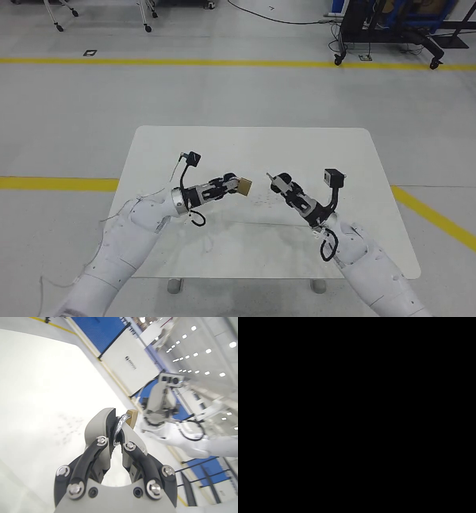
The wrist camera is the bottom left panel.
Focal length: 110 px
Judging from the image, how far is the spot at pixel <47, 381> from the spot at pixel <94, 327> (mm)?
3249 millimetres
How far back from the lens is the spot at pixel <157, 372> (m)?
2.834 metres
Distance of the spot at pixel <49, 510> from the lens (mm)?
166 millimetres
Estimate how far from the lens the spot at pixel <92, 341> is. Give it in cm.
288.4 centimetres
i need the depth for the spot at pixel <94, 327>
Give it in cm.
271.1 centimetres
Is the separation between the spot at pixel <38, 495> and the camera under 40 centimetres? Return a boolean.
True
